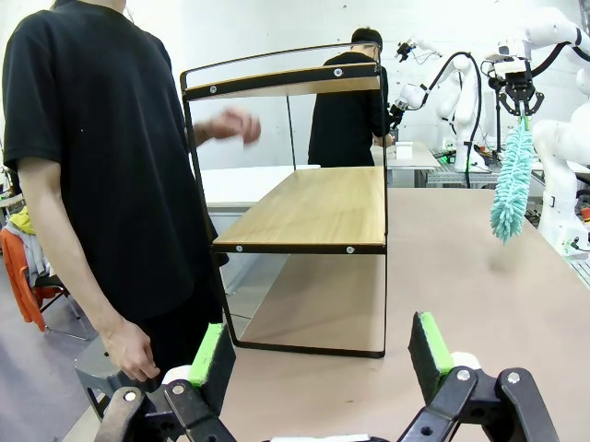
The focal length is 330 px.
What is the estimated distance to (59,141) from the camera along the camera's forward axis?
382 mm

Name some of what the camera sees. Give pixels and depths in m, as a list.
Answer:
- person (102,166): 0.441 m

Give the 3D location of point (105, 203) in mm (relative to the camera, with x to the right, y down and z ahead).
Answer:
(-307, -53, 456)

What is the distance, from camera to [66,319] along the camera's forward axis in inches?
74.33

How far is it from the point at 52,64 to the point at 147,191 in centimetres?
26.9

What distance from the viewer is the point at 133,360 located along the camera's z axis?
0.459 m

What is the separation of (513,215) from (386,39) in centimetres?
319.2

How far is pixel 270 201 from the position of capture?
0.514m

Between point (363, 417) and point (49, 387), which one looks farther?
point (49, 387)

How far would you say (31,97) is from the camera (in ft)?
1.041

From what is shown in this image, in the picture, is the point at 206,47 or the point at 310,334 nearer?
the point at 310,334

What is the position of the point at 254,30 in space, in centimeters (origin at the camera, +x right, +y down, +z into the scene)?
(-46.5, -203.7, 281.7)

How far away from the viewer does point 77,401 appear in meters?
1.256

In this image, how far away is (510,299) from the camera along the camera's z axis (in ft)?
1.514

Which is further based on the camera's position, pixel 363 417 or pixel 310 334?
pixel 310 334

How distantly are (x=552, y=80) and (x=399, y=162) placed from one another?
268.0cm

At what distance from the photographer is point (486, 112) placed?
7.950ft

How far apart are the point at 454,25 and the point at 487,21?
399 mm
